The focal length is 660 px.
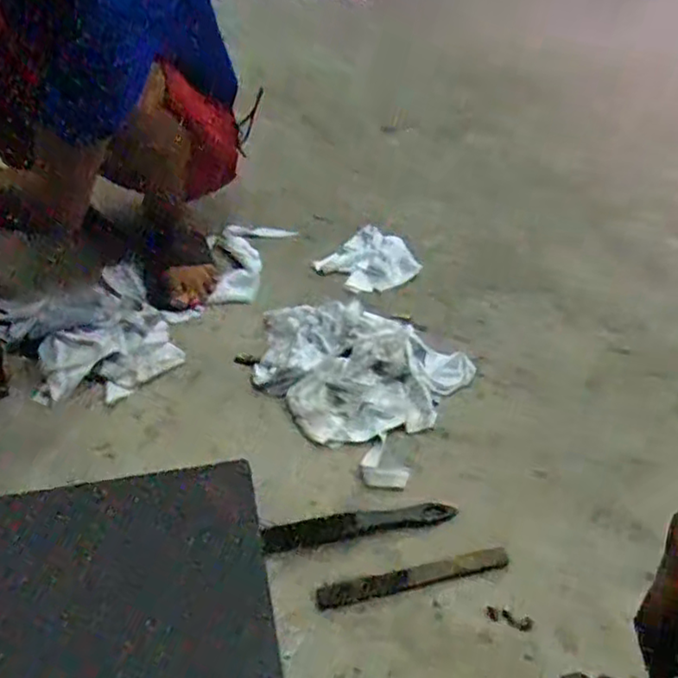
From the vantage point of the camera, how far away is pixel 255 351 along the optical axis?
1.072 metres

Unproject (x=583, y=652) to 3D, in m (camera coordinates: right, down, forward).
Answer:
(0.270, 0.347, 0.732)

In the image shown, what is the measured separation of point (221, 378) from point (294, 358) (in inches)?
4.82

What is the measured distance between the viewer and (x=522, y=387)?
3.491ft

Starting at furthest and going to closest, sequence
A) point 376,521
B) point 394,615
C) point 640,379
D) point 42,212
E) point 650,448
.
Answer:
1. point 42,212
2. point 640,379
3. point 650,448
4. point 376,521
5. point 394,615

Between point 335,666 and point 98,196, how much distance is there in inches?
36.17

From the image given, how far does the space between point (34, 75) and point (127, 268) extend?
0.362 meters

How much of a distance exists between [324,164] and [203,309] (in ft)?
1.858

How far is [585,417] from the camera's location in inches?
40.44

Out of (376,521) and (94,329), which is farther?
(94,329)

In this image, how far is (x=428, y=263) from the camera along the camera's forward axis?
1308 mm

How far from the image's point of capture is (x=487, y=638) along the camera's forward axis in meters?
0.747

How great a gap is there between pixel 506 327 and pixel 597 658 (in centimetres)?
62.2

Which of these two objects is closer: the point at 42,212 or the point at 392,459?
the point at 392,459

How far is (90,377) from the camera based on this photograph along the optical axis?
1.007 metres

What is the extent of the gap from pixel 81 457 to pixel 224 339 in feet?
0.970

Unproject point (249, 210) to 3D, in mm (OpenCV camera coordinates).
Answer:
(-200, -286, 1453)

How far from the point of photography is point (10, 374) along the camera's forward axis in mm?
1041

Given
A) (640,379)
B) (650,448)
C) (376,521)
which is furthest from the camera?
(640,379)

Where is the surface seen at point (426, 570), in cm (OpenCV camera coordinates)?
(10.5, 28.0, 79.6)

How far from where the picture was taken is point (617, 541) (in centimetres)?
86.0

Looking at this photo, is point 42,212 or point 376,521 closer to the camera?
point 376,521

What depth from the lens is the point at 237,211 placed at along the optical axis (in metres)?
1.426
